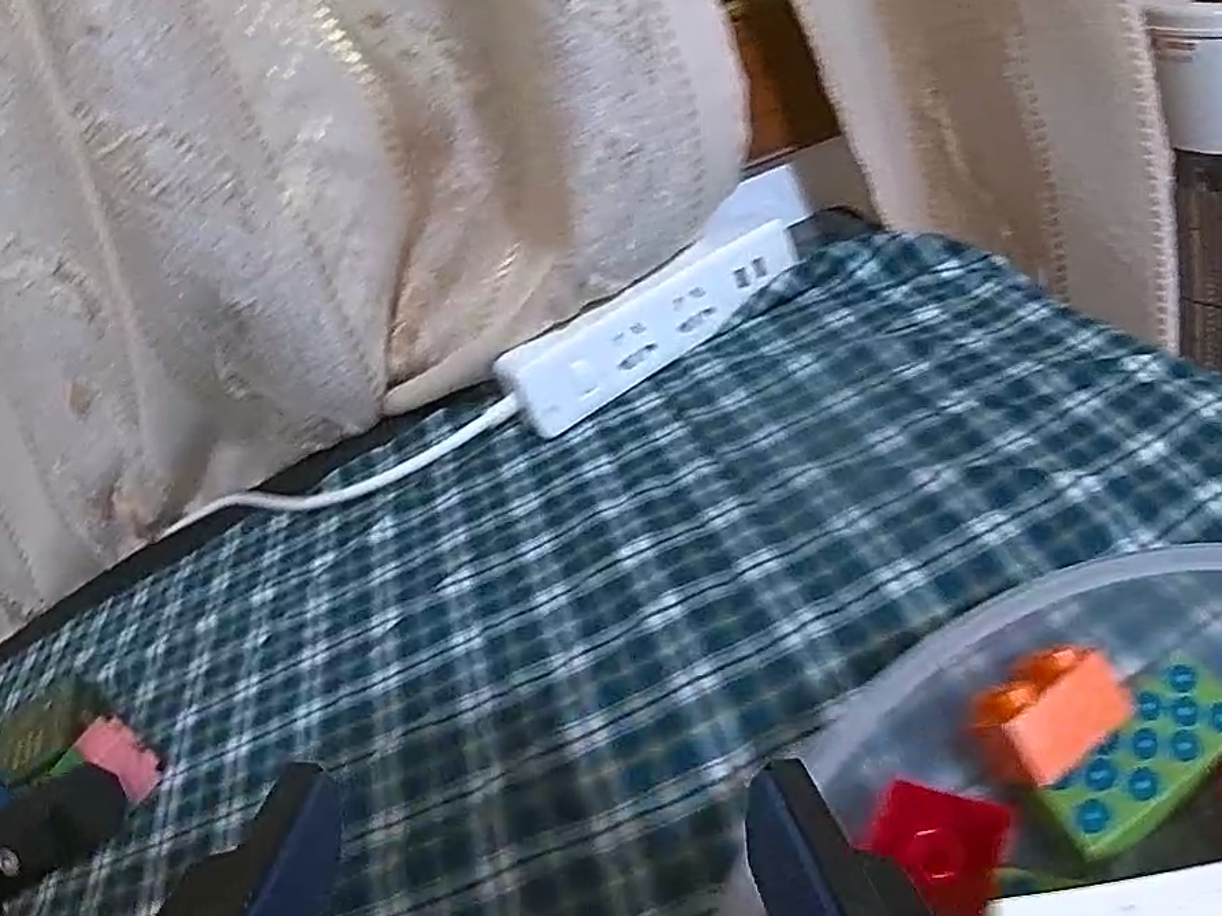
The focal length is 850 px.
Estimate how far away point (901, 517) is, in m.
0.29
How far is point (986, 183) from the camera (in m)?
0.47
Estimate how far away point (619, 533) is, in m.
0.35
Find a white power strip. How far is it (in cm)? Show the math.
Location: (562, 376)
Opposite edges: (633, 286), (673, 360)
Apparent size = √((673 − 633)² + (360 − 286)²) = 84 px
Actual size ≈ 4.6 cm
Depth = focal length × actual size / apparent size = 850 × 4.6 / 84 = 46.5 cm
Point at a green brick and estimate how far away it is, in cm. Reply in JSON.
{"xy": [1185, 728], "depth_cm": 16.2}
